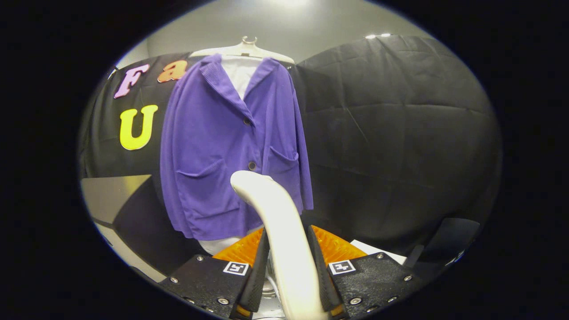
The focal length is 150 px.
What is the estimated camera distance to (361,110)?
60.9cm

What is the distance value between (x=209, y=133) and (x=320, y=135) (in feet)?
2.24

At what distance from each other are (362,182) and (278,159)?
49.2cm

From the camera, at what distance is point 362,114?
0.61 m

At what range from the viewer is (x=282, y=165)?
383 mm

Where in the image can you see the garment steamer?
[278,222]

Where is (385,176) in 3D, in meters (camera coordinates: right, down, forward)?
(0.436, 0.057, 0.551)

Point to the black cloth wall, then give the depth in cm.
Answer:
(400, 133), 46.9 cm

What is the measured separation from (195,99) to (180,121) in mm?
73

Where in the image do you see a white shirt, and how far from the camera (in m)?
[240,73], 0.323 m

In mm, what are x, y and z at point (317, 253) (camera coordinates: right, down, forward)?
(21, 75, 90)

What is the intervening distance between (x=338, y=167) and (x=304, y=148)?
40.2 centimetres

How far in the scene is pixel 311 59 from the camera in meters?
0.86

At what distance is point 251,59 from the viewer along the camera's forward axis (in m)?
0.33

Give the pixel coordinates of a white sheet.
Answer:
(373, 250)

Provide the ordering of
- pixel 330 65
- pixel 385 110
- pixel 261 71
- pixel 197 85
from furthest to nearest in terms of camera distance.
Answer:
pixel 330 65 → pixel 385 110 → pixel 261 71 → pixel 197 85

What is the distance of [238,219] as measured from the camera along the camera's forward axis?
1.134 feet

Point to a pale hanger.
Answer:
(243, 50)

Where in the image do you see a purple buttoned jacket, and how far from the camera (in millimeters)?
(222,146), 318 millimeters

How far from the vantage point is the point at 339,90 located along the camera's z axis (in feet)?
2.29

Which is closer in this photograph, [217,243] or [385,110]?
[217,243]

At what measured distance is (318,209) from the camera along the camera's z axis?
90.9 cm

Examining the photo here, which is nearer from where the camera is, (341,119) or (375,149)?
(375,149)
